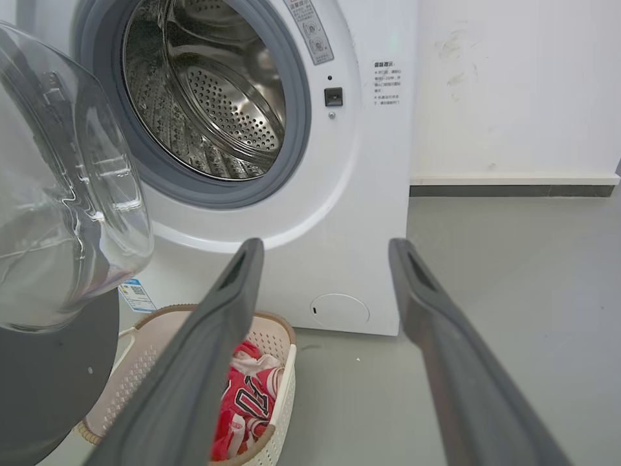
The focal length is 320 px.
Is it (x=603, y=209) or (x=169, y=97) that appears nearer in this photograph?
(x=169, y=97)

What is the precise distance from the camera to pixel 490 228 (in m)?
0.91

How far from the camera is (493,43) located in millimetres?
789

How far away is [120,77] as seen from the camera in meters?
0.50

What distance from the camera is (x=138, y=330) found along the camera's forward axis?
0.56 m

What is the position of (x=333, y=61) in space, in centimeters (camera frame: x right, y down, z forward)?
(2.6, -20.2, 37.0)

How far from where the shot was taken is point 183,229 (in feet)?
1.91

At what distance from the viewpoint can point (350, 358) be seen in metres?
0.64

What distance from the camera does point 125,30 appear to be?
1.518 feet

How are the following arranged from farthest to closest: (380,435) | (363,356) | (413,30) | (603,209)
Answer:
(603,209) → (363,356) → (380,435) → (413,30)

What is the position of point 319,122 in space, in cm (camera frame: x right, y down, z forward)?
(1.2, -14.6, 41.8)

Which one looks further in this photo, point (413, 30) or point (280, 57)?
point (280, 57)

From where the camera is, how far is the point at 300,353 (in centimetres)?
65.9

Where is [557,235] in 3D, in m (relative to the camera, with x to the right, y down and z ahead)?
(0.680, 0.008, 0.850)

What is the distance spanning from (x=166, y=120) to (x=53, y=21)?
0.34m

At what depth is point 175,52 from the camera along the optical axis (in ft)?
2.56

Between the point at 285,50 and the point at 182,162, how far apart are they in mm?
315

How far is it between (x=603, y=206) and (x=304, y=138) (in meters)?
1.03

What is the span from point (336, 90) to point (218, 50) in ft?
1.69

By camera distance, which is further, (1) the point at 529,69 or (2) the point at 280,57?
(1) the point at 529,69

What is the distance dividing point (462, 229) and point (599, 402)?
1.691 ft

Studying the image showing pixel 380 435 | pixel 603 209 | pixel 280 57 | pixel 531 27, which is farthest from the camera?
pixel 603 209

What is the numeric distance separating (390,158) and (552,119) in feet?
2.55
